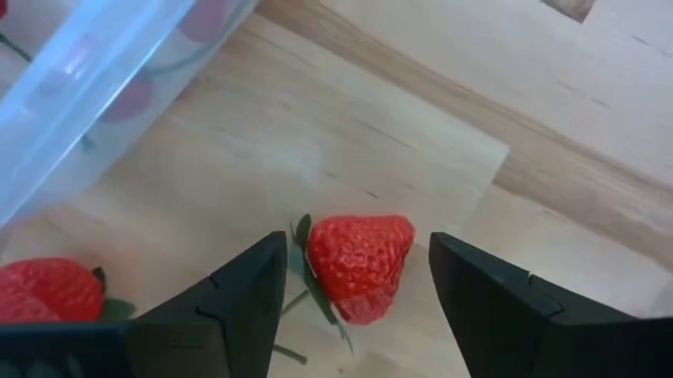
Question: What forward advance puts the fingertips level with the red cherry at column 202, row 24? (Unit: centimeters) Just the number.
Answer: 2.4

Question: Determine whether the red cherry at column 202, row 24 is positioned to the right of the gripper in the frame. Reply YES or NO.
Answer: NO.

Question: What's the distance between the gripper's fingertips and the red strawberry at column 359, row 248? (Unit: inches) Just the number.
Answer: 0.2

